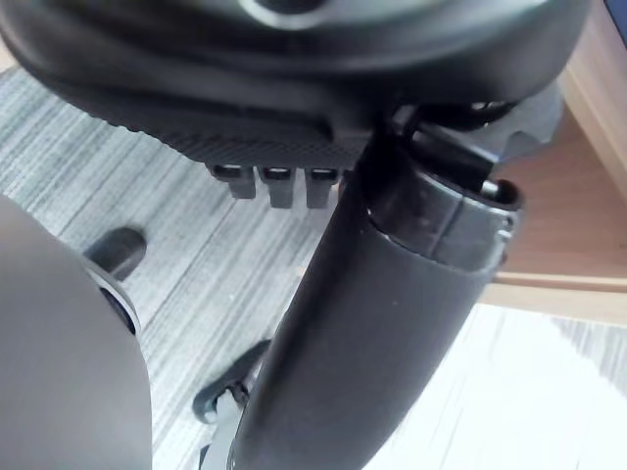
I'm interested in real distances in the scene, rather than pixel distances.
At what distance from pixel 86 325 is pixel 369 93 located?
19.0 cm

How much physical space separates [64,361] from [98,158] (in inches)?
18.68

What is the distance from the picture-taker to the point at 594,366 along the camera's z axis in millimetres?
1183

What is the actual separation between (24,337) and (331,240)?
5.58 inches

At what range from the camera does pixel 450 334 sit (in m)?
0.065

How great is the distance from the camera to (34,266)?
0.464 feet

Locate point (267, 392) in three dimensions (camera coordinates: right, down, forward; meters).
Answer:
(-0.014, 0.034, 0.072)

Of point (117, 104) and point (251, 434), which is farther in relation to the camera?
point (251, 434)

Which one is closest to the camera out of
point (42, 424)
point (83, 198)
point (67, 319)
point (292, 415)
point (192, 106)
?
point (192, 106)

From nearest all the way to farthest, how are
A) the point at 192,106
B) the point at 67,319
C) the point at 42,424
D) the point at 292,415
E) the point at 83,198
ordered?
the point at 192,106 → the point at 292,415 → the point at 42,424 → the point at 67,319 → the point at 83,198

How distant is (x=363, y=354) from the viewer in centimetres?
6.1

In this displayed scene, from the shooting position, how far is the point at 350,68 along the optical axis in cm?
4.2

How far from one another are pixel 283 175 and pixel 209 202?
0.485 meters

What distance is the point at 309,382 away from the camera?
65 mm

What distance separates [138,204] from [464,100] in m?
0.574

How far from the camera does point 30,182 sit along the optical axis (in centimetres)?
44.4

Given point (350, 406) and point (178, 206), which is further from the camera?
point (178, 206)

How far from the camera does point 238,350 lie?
1.885 feet

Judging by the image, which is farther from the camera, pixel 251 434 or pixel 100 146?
pixel 100 146

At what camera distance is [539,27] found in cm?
3.9

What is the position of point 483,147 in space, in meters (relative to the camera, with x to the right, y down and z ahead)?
(0.028, -0.019, 0.053)

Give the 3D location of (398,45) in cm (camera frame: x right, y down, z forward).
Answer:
(1.0, -2.7, 3.9)

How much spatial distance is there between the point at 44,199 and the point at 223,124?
579 millimetres
